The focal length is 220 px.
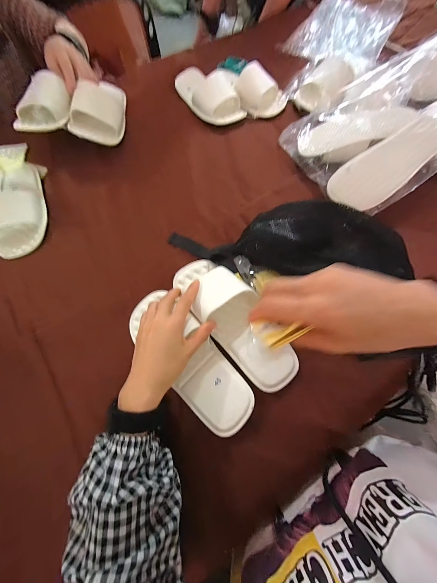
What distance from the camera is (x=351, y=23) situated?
67.2cm

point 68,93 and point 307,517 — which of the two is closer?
point 307,517

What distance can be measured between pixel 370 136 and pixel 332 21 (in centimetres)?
58.3

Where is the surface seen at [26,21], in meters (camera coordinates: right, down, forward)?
(-0.478, -0.671, 0.550)

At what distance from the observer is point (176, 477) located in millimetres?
271

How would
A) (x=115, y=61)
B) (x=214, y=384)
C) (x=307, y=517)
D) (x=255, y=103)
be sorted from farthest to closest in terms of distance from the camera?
(x=115, y=61), (x=255, y=103), (x=214, y=384), (x=307, y=517)

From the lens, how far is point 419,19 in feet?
2.201

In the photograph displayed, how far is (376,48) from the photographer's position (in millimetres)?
597

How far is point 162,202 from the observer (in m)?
0.471

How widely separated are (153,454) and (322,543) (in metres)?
0.172

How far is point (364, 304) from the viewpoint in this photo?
0.171 m

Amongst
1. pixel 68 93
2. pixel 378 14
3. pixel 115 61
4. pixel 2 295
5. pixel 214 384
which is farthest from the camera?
pixel 115 61

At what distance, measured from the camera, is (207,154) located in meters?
0.508

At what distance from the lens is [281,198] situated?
43.4 cm

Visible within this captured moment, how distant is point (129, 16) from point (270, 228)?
1187mm

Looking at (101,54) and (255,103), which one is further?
(101,54)

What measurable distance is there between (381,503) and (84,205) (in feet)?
2.018

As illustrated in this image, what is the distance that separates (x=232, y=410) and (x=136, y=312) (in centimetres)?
21.0

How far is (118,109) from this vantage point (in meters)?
0.508

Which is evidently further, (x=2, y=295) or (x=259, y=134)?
(x=259, y=134)

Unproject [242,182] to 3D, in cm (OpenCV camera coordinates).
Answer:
(5.1, -22.8, 46.5)

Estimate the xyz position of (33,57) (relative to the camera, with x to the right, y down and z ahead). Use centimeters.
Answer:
(-49.8, -62.8, 59.4)

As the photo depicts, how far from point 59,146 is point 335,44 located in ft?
2.684
